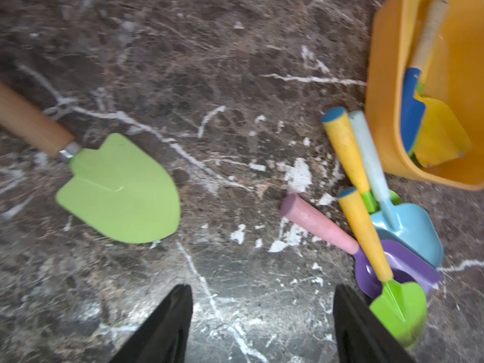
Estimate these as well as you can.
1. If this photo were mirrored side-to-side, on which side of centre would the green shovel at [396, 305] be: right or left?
left
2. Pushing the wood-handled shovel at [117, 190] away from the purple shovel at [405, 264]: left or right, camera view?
left
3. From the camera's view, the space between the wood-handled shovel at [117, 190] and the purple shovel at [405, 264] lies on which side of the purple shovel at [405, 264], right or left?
left
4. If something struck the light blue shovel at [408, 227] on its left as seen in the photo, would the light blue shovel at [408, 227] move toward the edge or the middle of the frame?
the edge
